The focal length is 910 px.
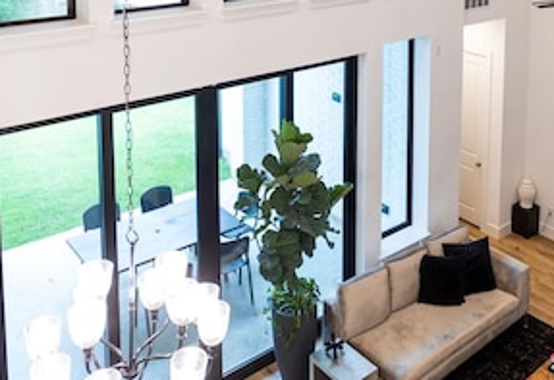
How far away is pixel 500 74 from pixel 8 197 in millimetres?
5357

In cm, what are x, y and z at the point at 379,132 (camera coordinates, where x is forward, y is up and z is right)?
(778, 50, 89)

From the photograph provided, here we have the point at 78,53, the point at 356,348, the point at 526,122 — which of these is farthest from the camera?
the point at 526,122

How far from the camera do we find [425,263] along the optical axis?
7.70m

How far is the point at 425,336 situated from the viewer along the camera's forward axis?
7218 mm

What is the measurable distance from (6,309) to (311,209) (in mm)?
2210

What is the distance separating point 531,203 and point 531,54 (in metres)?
1.60

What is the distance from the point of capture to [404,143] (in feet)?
28.0

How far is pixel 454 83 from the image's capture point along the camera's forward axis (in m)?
8.43

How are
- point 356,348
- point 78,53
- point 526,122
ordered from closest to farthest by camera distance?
point 78,53 < point 356,348 < point 526,122

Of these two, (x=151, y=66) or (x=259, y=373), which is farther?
(x=259, y=373)

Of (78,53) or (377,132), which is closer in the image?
(78,53)

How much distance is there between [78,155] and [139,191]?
1.99ft

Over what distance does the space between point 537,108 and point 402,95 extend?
1.89 meters

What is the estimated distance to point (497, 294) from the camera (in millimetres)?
7784

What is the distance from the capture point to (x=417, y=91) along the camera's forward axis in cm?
833

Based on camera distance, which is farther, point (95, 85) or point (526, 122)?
point (526, 122)

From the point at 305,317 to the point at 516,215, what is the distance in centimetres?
359

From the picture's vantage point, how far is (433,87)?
823 centimetres

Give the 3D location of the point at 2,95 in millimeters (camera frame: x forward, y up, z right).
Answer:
(5462, 545, -1577)

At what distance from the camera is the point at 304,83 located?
24.1 feet

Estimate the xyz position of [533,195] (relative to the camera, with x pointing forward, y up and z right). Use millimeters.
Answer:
(9628, -61, 2790)

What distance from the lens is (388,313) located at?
7563 mm
